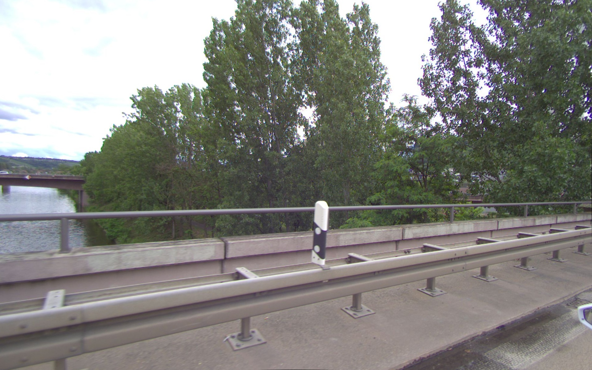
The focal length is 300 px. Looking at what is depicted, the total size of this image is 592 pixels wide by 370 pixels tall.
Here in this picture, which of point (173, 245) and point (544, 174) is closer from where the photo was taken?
point (544, 174)

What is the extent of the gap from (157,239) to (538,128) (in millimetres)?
53483

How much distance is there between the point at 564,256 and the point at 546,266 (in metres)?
1.21

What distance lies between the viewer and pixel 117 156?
59394mm

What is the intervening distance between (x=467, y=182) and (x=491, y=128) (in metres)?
3.11

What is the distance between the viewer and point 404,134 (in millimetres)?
14102

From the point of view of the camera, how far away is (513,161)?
10632 mm

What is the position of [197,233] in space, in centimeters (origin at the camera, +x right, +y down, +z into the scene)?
(-1597, 706, 4830)

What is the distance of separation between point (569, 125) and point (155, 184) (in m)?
46.5

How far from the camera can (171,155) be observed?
137 feet

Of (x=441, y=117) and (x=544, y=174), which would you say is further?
(x=441, y=117)

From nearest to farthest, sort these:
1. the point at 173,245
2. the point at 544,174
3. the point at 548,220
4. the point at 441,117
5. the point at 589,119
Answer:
the point at 548,220 < the point at 544,174 < the point at 589,119 < the point at 441,117 < the point at 173,245

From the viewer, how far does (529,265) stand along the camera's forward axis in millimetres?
5472

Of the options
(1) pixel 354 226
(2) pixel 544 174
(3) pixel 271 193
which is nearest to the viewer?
(1) pixel 354 226

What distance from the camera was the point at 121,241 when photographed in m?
54.3

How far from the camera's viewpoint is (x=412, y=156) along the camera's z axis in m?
13.4

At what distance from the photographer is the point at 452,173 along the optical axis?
55.1ft

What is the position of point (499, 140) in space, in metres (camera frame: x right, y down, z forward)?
(8.19, -1.82, 12.36)

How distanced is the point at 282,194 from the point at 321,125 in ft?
35.7

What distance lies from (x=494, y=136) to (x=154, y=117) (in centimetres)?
4152

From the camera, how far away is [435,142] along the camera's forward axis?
41.8ft

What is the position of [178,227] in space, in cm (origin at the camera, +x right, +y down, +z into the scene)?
(-1974, 641, 5027)

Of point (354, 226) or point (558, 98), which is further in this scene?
point (558, 98)
